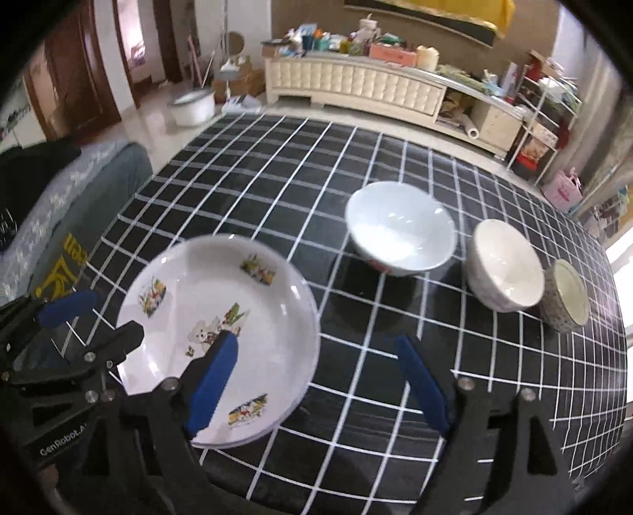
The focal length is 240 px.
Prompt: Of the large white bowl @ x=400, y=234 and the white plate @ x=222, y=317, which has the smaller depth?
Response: the white plate

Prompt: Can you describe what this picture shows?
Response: A fisheye view of a room, with gripper fingers with blue pads reaching over a dark surface that holds a plate and three bowls.

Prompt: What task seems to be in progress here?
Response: Handling or arranging dishes

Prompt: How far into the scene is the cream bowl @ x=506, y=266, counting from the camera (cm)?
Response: 24.2 cm

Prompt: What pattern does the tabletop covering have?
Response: A white grid on black

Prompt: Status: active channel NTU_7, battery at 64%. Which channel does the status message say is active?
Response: NTU_7

